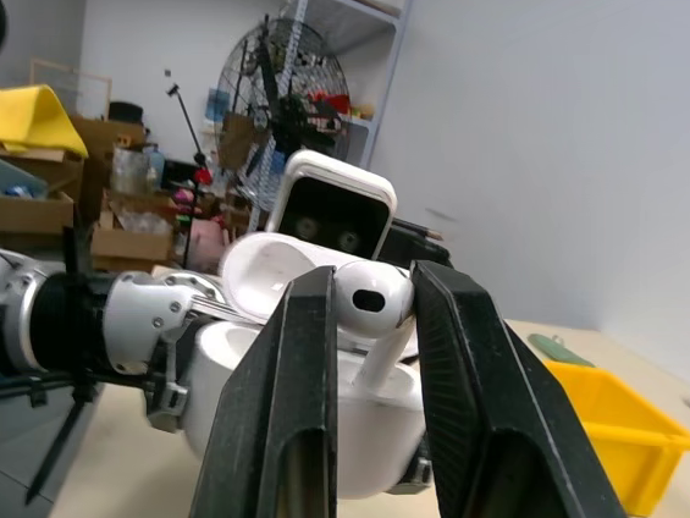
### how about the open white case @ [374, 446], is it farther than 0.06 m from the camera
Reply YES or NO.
YES

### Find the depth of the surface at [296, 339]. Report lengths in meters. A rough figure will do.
roughly 0.07 m

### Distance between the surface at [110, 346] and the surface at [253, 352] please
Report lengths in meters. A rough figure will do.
roughly 0.22 m

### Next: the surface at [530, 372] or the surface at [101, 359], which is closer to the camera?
the surface at [530, 372]

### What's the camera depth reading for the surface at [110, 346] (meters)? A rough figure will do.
roughly 0.25 m

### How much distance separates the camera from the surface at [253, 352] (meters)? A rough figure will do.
roughly 0.07 m

